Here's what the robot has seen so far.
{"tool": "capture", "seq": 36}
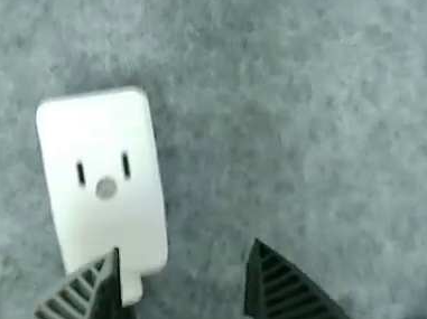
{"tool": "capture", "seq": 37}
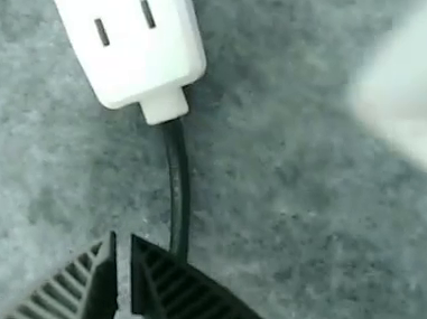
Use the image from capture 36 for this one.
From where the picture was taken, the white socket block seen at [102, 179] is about 12.9 centimeters away.
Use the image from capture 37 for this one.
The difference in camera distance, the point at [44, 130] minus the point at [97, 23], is 2.3 centimeters.
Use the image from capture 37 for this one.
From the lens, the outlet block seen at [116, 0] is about 11.7 centimeters away.
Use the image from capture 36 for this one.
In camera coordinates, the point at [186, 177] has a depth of 15.9 centimeters.
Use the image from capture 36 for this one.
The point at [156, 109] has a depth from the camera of 15.9 centimeters.
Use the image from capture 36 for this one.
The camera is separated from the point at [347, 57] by 18.0 centimeters.
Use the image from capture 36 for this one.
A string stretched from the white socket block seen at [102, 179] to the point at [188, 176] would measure 3.7 centimeters.
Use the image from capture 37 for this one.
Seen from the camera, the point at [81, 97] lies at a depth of 14.1 centimeters.
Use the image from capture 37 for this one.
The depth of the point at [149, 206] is 14.0 centimeters.
